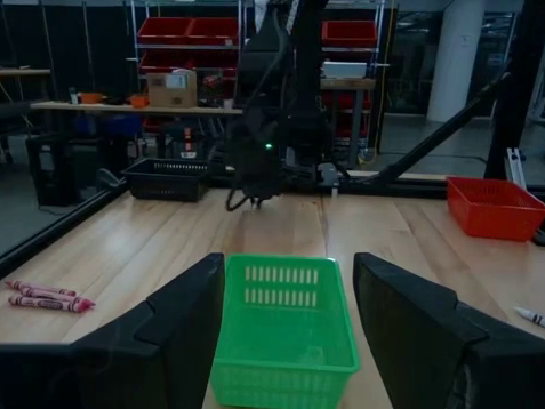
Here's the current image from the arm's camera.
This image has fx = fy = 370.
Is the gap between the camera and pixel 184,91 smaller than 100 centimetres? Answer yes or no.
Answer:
no
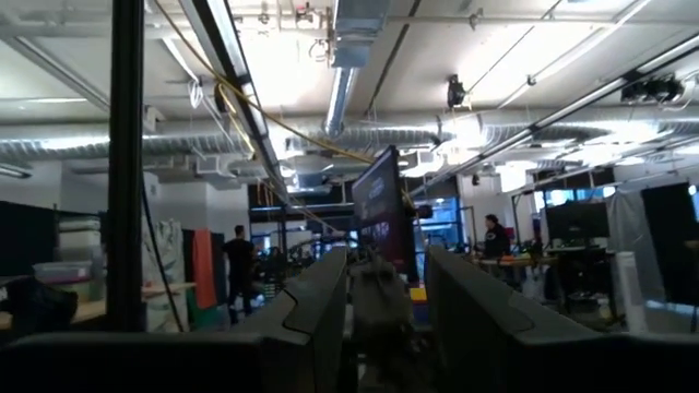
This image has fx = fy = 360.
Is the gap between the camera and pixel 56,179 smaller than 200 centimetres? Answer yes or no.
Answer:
no
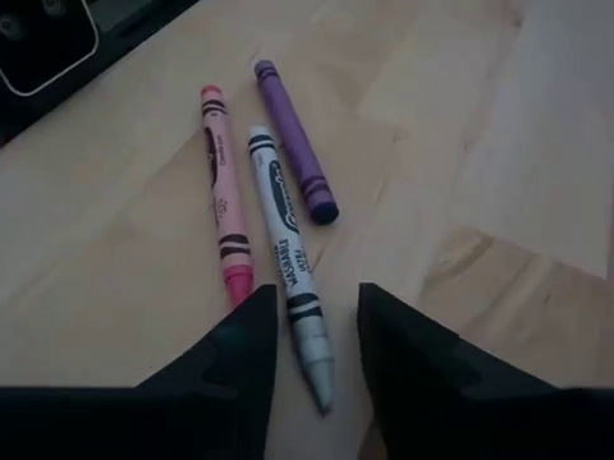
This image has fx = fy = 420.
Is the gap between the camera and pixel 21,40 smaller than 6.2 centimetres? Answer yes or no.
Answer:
no
